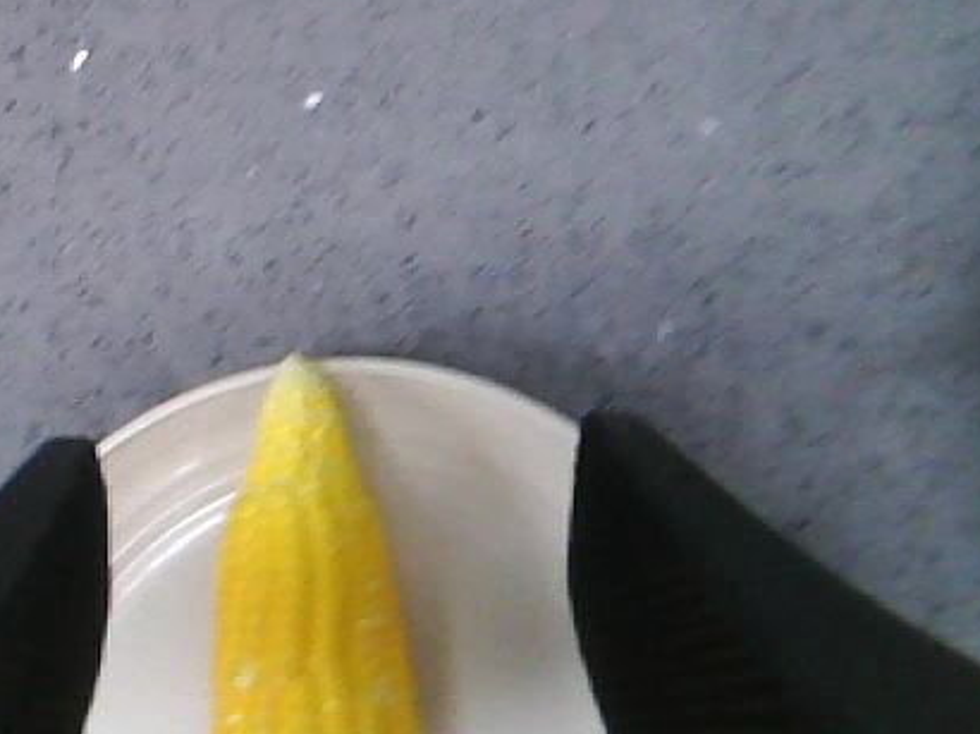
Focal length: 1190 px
How far must I translate sideways so my jaws align with the cream plate at 493,543?
A. right 40 millimetres B. left 40 millimetres
-> A
Looking through the wrist camera, do I go up or down to face the cream plate at 493,543 head-on?
A. up B. down
-> B
How deep is the cream plate at 493,543 relative to the fingertips, in the gripper's pointing direction?
A. 268 millimetres B. 133 millimetres
-> B
